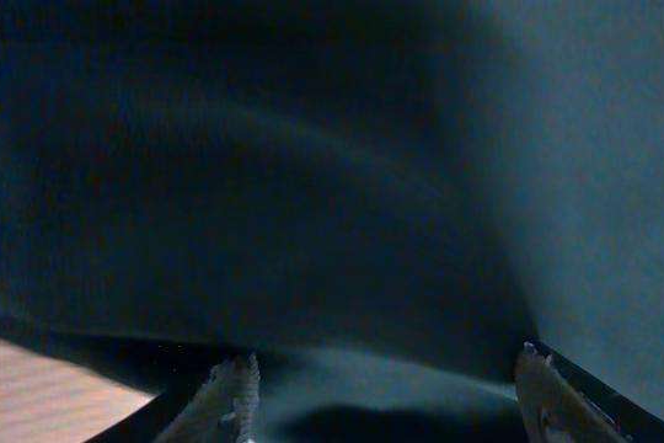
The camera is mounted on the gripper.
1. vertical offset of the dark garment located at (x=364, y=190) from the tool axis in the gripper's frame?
0.036 metres up.
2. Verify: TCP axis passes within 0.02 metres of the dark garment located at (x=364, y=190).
No.
